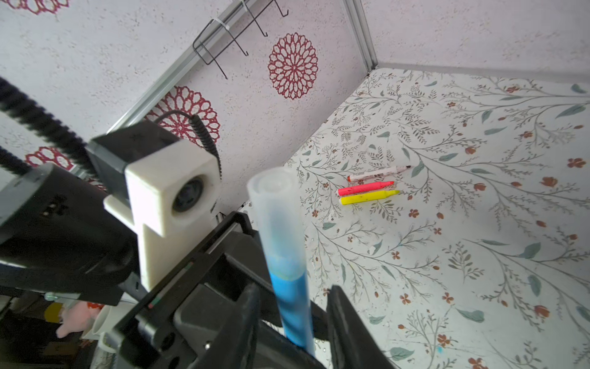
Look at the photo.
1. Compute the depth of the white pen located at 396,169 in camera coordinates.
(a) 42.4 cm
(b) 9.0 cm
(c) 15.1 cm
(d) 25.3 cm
a
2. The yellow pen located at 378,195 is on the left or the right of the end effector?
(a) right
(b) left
a
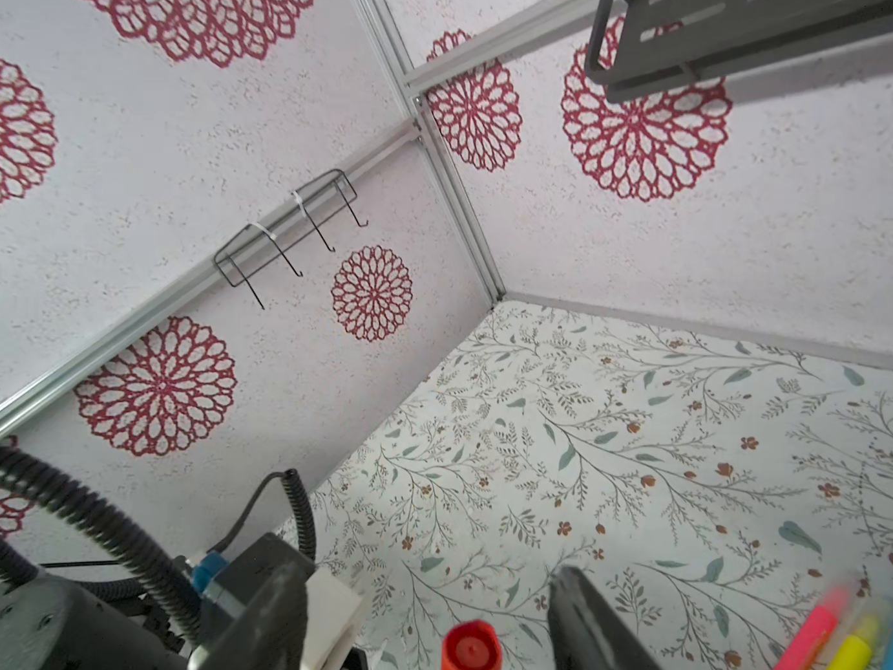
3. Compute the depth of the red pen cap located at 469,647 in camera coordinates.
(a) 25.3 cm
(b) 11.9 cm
b
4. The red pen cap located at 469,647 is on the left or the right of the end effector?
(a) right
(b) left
a
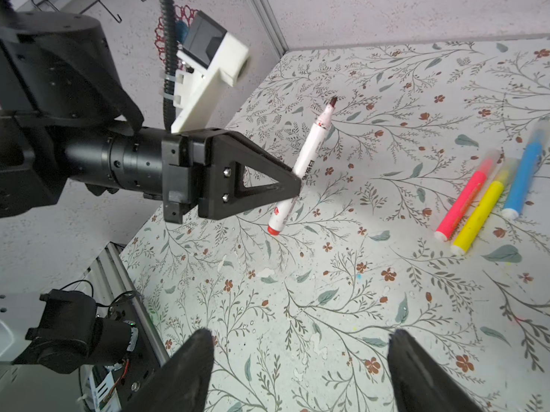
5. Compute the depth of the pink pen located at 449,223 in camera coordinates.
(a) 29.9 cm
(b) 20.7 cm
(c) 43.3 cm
a
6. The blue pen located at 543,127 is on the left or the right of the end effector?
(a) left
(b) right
b
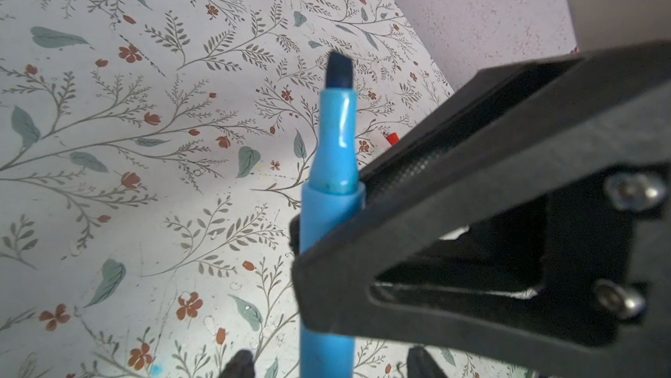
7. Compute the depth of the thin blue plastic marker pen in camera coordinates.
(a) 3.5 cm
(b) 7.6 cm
b
